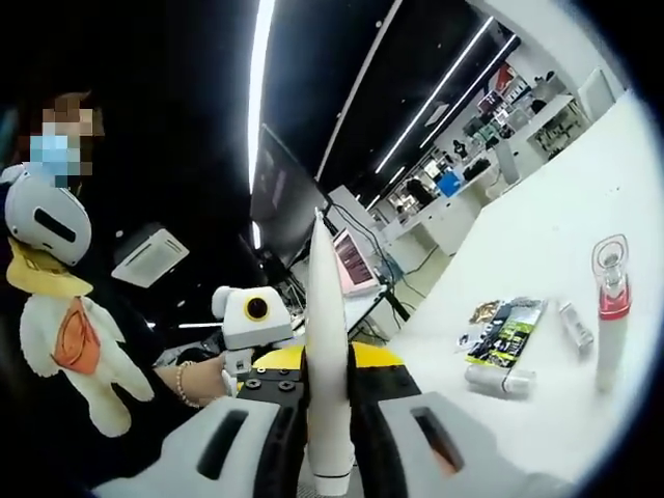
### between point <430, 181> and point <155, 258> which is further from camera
The more distant is point <430, 181>.

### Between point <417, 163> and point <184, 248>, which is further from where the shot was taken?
Point <417, 163> sits farther back.

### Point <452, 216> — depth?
Close to 2.51 meters.

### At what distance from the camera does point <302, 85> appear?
The depth is 2.03 meters.

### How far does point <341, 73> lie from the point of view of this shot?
The depth is 2.12 meters.

